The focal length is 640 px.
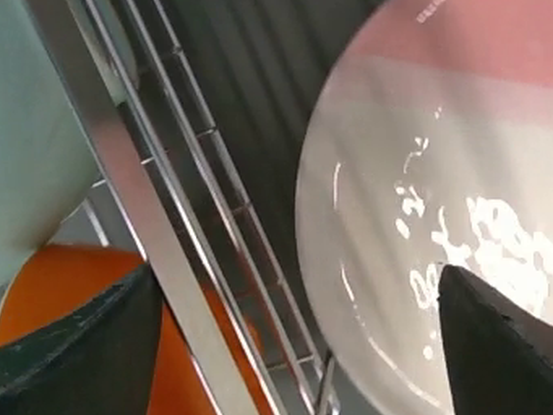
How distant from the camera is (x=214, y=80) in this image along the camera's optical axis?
0.25 m

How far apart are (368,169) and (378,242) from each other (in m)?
0.03

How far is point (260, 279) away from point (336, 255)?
3.6 centimetres

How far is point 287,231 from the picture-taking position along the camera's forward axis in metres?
0.26

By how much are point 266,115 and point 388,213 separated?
5.9cm

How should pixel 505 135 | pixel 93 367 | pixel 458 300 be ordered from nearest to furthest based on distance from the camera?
pixel 93 367 → pixel 458 300 → pixel 505 135

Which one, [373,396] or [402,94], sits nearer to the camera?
[402,94]

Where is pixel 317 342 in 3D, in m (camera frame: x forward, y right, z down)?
(0.264, 0.017, 0.056)

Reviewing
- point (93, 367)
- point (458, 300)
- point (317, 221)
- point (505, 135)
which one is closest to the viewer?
point (93, 367)

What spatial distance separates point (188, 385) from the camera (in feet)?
0.54

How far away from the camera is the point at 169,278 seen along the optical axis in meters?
0.13

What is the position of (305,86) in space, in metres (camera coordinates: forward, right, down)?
(0.235, 0.011, -0.045)

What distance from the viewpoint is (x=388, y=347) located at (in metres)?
0.25

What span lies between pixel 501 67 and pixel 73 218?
0.19 m

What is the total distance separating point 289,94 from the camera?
23.8 centimetres

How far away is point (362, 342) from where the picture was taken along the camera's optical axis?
10.12 inches

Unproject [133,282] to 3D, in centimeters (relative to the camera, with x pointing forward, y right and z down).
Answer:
(13.1, -2.9, 1.5)

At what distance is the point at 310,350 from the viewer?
0.27m

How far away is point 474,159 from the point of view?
8.67 inches

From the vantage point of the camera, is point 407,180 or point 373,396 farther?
point 373,396

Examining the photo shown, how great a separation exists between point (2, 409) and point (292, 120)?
0.18 meters

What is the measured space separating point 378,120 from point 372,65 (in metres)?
0.02

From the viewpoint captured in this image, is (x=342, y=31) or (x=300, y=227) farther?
(x=300, y=227)
